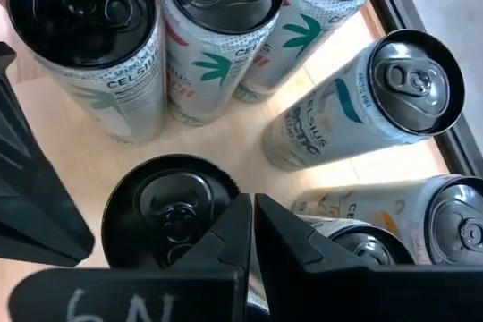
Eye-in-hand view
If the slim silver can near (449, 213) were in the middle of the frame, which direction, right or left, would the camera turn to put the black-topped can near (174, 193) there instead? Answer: left
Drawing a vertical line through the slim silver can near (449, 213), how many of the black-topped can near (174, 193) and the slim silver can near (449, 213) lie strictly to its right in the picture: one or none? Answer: none
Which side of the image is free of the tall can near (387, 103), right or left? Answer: left
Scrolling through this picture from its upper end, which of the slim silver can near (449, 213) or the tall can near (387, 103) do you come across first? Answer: the tall can
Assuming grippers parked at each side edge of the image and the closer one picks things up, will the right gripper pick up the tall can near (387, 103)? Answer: yes
